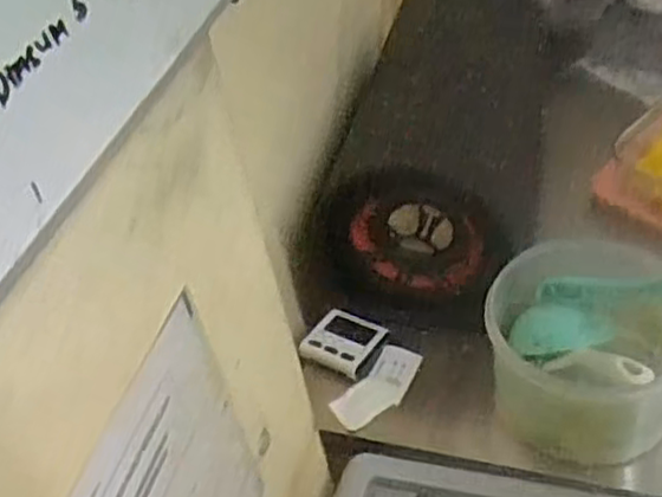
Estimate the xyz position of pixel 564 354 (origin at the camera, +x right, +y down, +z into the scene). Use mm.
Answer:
(205, 93, 718)

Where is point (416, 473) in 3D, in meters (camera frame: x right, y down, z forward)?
(0.073, 0.191, 0.701)

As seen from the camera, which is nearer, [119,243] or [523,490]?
[119,243]

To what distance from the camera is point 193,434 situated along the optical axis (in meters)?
0.482

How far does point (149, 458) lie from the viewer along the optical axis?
0.441 meters

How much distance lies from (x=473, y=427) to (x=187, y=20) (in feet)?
1.581

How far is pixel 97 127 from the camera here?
350 millimetres

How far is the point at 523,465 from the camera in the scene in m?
0.731

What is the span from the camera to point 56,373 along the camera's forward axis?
14.40 inches

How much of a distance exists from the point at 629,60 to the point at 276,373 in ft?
2.474

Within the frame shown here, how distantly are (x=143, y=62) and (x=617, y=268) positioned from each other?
52.6 centimetres

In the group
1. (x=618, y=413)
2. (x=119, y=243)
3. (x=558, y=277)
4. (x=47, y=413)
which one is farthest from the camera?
(x=558, y=277)

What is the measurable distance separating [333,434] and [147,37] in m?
0.492

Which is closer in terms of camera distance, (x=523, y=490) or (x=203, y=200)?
(x=203, y=200)

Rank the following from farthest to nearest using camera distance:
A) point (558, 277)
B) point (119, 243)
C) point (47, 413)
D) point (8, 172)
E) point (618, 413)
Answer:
point (558, 277)
point (618, 413)
point (119, 243)
point (47, 413)
point (8, 172)

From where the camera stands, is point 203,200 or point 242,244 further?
point 242,244

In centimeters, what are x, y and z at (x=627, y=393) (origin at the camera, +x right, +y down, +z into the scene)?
(23.3, 11.4, 64.3)

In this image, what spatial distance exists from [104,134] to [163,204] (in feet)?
0.265

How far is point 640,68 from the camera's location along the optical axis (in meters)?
1.102

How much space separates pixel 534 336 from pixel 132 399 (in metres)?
0.443

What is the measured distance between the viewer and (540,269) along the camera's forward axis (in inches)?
29.83

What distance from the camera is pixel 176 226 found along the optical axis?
0.448 meters

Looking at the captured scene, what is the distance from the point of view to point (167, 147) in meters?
0.423
